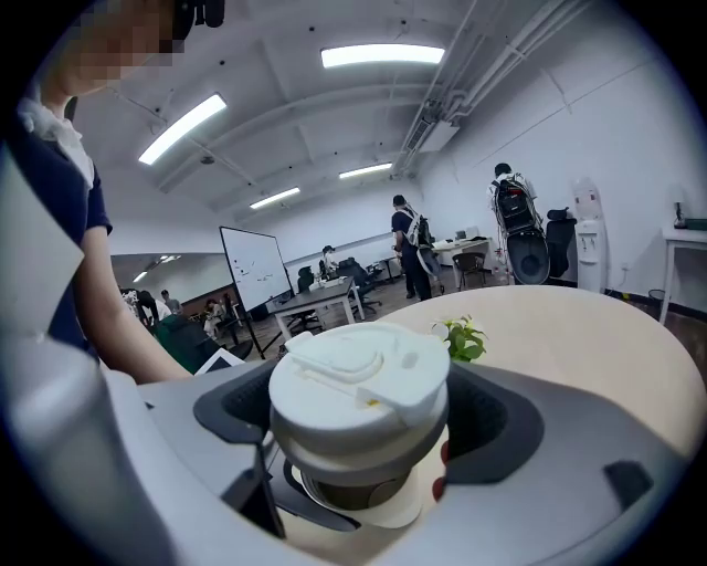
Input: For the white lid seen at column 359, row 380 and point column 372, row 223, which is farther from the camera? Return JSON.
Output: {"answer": "point column 372, row 223"}
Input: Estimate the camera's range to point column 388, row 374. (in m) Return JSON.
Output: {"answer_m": 0.064}
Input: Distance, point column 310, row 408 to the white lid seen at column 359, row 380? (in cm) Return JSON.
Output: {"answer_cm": 2.2}
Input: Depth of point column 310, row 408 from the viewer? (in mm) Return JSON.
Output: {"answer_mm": 54}
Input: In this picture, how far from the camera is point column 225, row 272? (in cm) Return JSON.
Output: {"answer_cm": 338.1}
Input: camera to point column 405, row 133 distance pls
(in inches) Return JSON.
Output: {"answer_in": 107.3}
